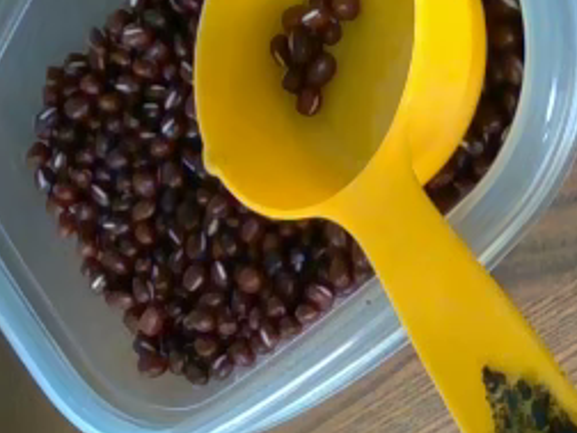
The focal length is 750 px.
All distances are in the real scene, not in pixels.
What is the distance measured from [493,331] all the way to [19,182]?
0.144 metres

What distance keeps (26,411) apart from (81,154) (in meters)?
0.174

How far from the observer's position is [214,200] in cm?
18.9

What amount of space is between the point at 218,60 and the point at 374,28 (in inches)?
1.38

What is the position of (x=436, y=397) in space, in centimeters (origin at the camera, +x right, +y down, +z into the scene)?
(4.4, 5.3, 21.5)

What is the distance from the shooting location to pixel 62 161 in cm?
20.6

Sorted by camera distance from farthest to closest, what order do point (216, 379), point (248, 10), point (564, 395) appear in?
point (216, 379)
point (248, 10)
point (564, 395)

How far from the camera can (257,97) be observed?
6.72 inches

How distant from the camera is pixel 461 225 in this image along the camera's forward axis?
121 millimetres

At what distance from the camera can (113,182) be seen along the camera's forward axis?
0.204 meters

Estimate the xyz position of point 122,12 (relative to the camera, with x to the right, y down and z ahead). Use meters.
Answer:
(-0.041, -0.051, 0.192)

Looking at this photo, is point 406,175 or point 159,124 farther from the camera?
point 159,124

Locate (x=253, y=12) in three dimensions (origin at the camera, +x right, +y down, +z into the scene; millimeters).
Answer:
(-7, -45, 167)

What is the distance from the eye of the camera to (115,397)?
0.618 ft

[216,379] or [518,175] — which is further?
[216,379]

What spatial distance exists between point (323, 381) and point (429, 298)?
3.8cm

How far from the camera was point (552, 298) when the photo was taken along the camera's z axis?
18.8 cm

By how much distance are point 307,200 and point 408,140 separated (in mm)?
29

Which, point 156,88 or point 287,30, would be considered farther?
point 156,88

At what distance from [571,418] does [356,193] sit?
0.051m

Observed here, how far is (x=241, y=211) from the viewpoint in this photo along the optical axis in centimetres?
18.6

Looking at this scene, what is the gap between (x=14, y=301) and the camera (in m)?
0.198

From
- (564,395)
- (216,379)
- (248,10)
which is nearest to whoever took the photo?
(564,395)
